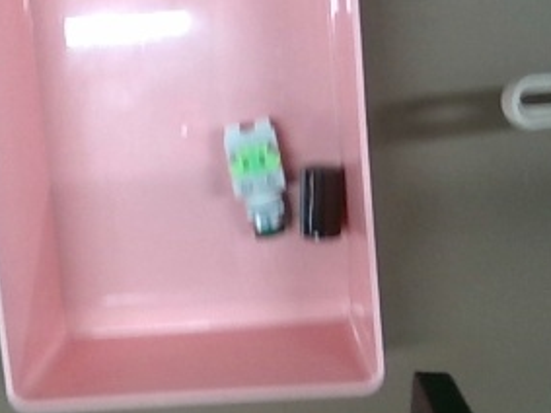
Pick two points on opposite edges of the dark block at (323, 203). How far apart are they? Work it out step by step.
Actual span ≈ 5.1 cm
Edge pixels: (323, 166), (323, 238)
Span in the image = 238 − 166 = 72 px
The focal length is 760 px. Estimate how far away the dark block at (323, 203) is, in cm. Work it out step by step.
Depth = focal length × actual span ÷ span in the image = 760 × 5.1 ÷ 72 = 53.8 cm
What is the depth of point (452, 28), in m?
0.544
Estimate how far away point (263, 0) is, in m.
0.547
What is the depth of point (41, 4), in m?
0.554
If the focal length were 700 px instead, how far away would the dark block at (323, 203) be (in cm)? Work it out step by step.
Depth = focal length × actual span ÷ span in the image = 700 × 5.1 ÷ 72 = 49.6 cm
